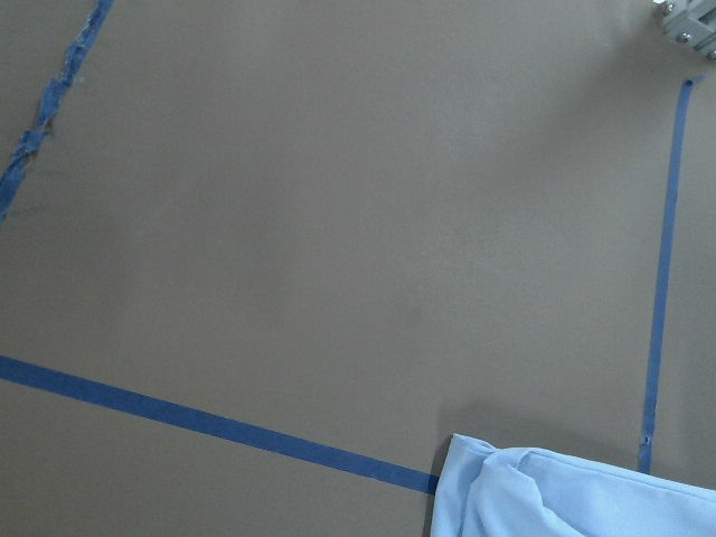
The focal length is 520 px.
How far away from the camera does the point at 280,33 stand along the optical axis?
0.317 m

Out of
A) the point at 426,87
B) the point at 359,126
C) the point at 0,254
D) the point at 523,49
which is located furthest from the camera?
the point at 523,49

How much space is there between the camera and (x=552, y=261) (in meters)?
0.344

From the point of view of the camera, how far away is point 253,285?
0.926ft

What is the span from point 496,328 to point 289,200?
147mm

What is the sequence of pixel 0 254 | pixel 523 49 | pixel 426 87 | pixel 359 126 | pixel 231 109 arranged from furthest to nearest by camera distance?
pixel 523 49 > pixel 426 87 > pixel 359 126 > pixel 231 109 > pixel 0 254

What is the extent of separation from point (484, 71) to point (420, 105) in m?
0.060

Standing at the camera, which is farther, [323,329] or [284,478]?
[323,329]

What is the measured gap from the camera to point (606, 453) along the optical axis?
0.327 m

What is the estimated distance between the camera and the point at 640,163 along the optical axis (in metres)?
0.384

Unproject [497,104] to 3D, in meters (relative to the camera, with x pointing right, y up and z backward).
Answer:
(0.095, 0.114, -0.356)

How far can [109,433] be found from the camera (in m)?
0.248

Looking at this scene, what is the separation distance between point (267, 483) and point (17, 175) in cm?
19.9

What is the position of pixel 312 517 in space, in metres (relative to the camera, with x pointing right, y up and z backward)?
(-0.024, -0.127, -0.268)

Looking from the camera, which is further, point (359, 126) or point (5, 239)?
point (359, 126)

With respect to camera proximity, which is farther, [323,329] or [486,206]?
[486,206]

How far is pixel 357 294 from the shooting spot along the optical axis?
299 millimetres

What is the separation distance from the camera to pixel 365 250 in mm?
306

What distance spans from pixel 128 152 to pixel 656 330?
0.353 meters

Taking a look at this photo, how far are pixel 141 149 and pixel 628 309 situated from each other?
0.323 metres

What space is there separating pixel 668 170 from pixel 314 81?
27.3 centimetres

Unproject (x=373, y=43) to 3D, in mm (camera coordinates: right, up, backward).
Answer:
(9, 147, -335)

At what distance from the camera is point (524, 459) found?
299 mm
